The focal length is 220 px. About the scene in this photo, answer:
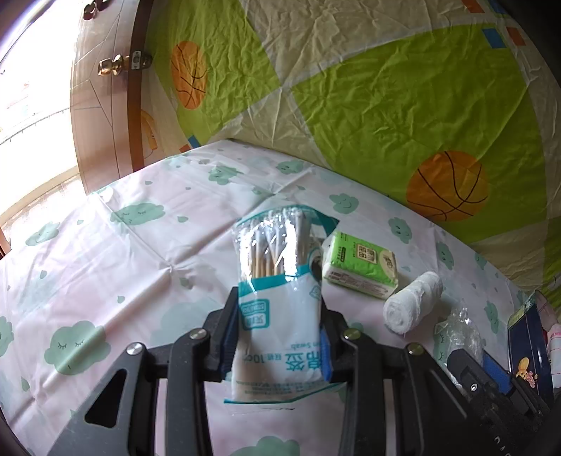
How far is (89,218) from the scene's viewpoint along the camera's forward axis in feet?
0.598

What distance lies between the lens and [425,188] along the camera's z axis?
0.294 meters

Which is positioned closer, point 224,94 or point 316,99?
point 316,99

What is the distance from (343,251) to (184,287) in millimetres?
138

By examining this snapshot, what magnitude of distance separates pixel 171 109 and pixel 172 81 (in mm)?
90

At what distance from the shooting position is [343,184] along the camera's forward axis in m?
0.363

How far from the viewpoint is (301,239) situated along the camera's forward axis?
11.1 centimetres

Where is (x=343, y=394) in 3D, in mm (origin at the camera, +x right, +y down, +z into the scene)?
(44, 112, 110)

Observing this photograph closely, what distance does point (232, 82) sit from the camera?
1.103 ft

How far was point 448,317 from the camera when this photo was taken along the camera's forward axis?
174 millimetres

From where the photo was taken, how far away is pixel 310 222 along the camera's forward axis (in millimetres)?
121

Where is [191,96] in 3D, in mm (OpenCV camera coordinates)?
(-197, -299, 391)

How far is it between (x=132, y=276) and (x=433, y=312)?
29.7 centimetres

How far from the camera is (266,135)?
387 mm

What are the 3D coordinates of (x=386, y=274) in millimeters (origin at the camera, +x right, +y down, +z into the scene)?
(95, 40, 172)

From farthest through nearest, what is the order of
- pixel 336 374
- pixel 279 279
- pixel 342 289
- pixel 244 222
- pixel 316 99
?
pixel 316 99, pixel 342 289, pixel 244 222, pixel 279 279, pixel 336 374

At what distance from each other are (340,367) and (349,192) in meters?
0.320

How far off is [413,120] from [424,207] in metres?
0.153

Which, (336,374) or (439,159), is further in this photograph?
(439,159)

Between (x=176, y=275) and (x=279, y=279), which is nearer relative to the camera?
(x=279, y=279)

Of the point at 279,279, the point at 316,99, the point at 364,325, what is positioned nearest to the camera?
the point at 279,279

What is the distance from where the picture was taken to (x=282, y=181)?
32.3cm

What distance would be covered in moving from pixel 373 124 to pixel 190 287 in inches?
12.68
